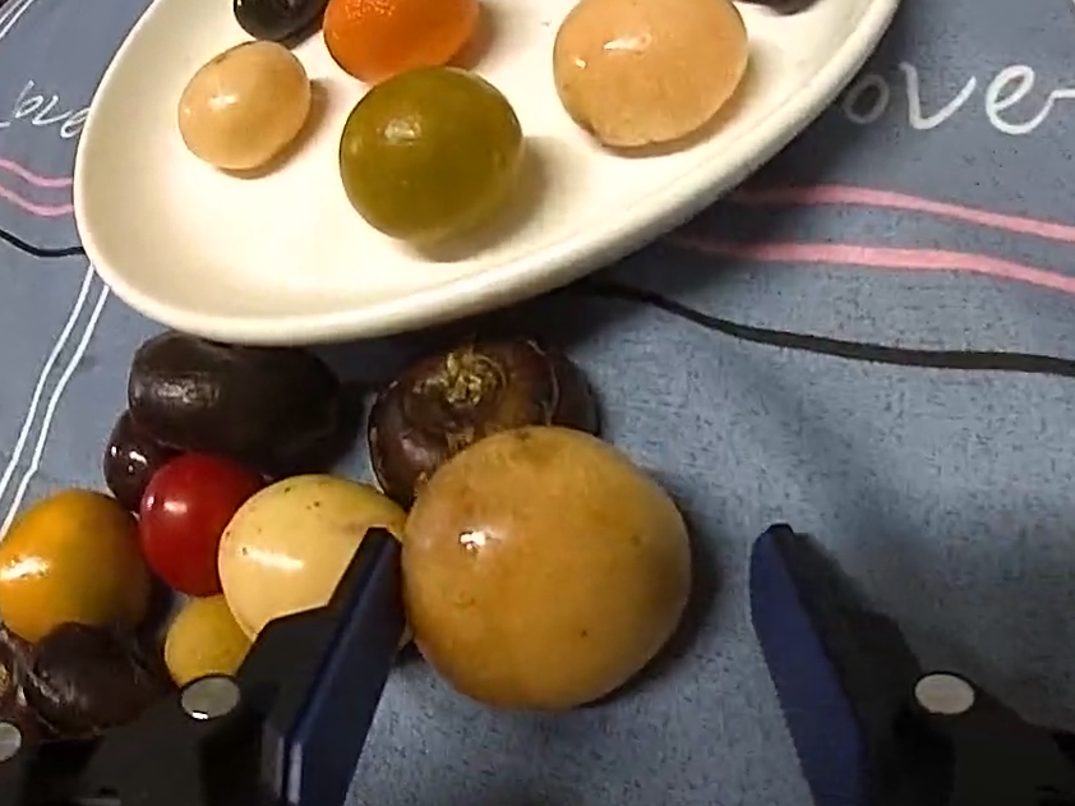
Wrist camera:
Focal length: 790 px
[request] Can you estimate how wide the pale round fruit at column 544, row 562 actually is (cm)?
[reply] 4.3
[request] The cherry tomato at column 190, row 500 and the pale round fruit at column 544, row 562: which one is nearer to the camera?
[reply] pale round fruit
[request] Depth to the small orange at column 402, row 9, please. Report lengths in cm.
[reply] 18.8
